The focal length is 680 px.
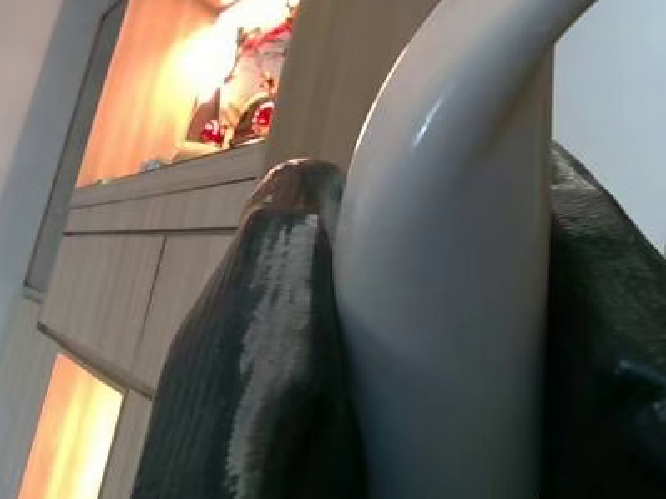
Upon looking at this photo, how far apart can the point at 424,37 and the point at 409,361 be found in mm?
30

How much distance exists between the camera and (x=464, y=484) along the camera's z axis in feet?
0.217

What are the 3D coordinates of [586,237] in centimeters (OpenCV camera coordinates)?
(2.5, -0.1, 6.6)

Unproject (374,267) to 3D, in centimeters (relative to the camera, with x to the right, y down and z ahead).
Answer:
(0.4, 0.2, 6.2)

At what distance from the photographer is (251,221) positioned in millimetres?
73

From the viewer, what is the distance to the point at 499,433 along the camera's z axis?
65mm

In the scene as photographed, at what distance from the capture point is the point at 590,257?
64 mm

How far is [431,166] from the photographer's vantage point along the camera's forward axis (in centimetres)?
5.8

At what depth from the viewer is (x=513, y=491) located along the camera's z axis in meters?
0.068

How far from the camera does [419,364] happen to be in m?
0.063

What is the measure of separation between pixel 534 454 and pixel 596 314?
0.054ft

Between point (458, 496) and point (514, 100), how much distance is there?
0.038 meters

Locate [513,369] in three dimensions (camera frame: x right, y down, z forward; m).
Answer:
(0.017, 0.011, 0.064)

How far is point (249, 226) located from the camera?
0.073m

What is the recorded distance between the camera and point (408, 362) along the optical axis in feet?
0.206
